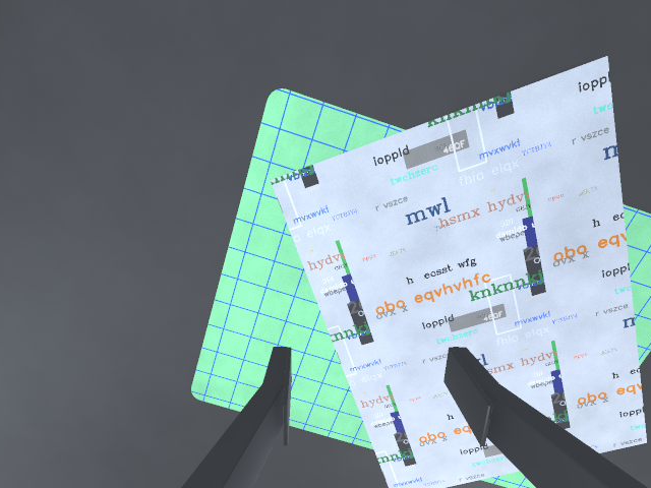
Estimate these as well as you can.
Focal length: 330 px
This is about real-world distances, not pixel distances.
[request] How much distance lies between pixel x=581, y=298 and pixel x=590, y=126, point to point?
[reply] 0.116 m
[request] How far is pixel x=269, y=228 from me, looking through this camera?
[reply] 0.226 m
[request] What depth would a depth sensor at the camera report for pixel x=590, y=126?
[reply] 0.213 m
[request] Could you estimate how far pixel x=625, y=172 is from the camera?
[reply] 0.223 m
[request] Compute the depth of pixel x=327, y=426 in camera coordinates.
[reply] 0.276 m
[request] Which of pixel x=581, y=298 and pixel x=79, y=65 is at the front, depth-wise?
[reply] pixel x=79, y=65
